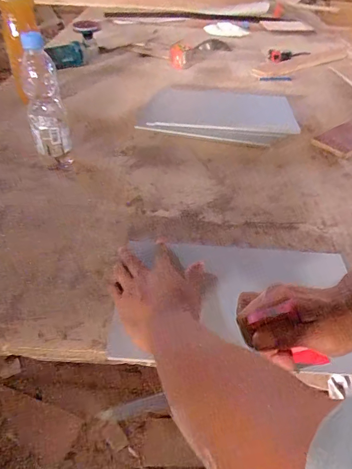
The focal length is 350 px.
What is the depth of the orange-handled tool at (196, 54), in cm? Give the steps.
Opposite edges: (169, 57), (231, 49)
Actual span parallel to the image plane ≈ 22.7 cm
Apparent span = √((231 − 169)² + (57 − 49)²) = 63 px
Distance = focal length × actual span ÷ apparent span = 350 × 22.7 ÷ 63 = 126.1 cm
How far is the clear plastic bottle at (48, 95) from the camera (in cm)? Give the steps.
Opposite edges: (27, 31), (57, 160)
Actual span parallel to the image plane ≈ 24.0 cm
Apparent span = √((57 − 27)² + (160 − 31)²) = 132 px
Distance = focal length × actual span ÷ apparent span = 350 × 24.0 ÷ 132 = 63.6 cm
